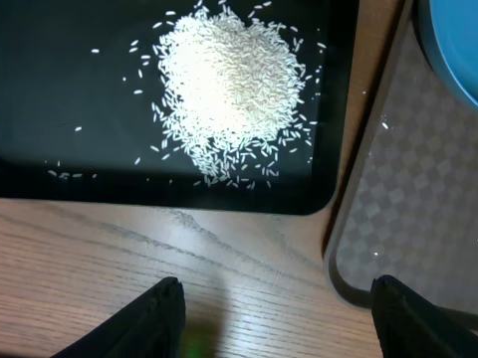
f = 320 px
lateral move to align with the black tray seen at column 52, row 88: 6.5 inches to the left
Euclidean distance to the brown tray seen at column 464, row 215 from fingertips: 10.6 inches
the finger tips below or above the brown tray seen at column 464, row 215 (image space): below
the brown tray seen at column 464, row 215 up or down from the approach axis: down
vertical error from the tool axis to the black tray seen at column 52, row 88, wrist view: 1.1 inches up
